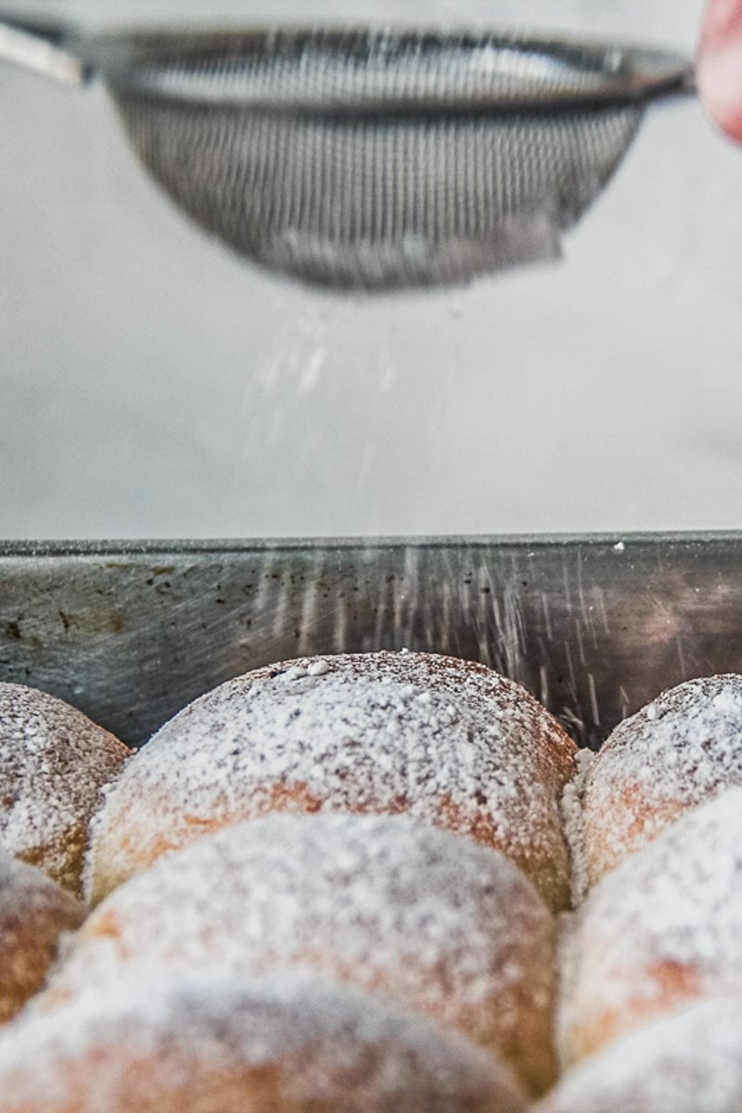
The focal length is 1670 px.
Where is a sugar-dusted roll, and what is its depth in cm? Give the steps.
Position in the image: (346, 922)
Edges: (110, 895), (551, 953)
Size in the image = √((551 - 110)² + (953 - 895)²) = 445 px
Real size ≈ 6.5 cm
Distance = focal length · real size / size in the image = 1670 · 6.5 / 445 = 24.4 cm
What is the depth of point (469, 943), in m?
0.242
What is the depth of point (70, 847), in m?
0.311
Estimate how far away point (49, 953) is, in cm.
25.8
